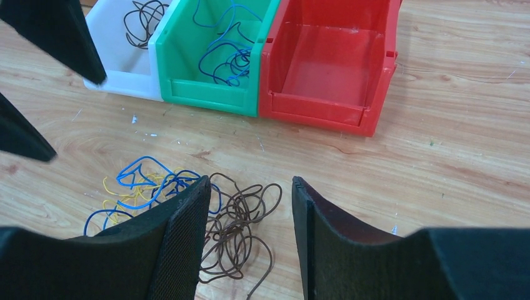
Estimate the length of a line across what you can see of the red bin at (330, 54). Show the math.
True size ≈ 12.1 cm
Edge pixels: (262, 57), (395, 69)
Apparent size = √((395 − 262)² + (69 − 57)²) = 134 px
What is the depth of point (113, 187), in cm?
31.6
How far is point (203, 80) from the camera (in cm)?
35.9
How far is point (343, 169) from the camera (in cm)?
28.1
